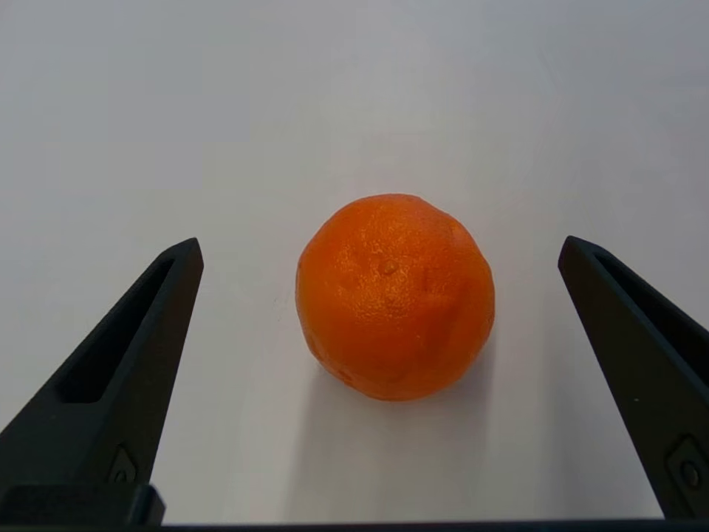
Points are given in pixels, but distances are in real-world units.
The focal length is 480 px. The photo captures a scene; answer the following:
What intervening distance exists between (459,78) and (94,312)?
9.21 inches

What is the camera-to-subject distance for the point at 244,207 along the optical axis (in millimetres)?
256

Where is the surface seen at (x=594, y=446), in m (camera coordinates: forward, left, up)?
(0.188, -0.095, -0.072)

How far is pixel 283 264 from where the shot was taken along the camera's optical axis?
0.239m

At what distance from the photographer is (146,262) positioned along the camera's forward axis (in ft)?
0.822

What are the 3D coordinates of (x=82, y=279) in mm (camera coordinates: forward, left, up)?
(252, 145, -7)

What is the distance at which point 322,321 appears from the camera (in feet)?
0.511

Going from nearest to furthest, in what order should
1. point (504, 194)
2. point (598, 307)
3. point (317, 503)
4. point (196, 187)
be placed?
point (598, 307)
point (317, 503)
point (504, 194)
point (196, 187)

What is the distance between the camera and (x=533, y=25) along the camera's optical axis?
278 millimetres

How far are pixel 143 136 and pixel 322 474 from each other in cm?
22.0

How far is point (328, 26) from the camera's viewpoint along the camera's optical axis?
0.300m

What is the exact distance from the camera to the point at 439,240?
0.156m

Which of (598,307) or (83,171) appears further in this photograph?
(83,171)

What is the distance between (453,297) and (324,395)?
8.9 cm

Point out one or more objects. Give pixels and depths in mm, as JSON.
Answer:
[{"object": "orange", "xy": [396, 295], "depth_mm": 148}]

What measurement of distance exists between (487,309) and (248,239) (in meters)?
0.134

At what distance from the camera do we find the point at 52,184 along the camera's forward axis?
281 millimetres

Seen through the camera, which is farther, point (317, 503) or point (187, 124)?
point (187, 124)
